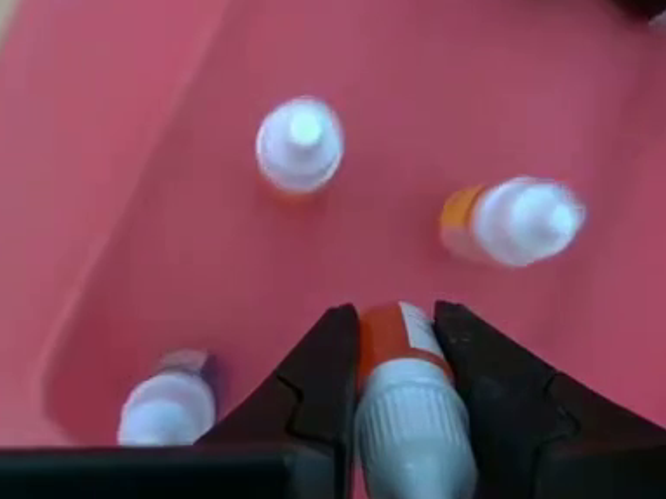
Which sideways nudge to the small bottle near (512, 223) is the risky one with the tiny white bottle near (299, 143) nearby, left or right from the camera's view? Left
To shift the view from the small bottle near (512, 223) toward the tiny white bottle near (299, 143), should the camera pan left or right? Left
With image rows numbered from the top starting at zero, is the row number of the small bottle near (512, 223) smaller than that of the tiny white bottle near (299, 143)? No
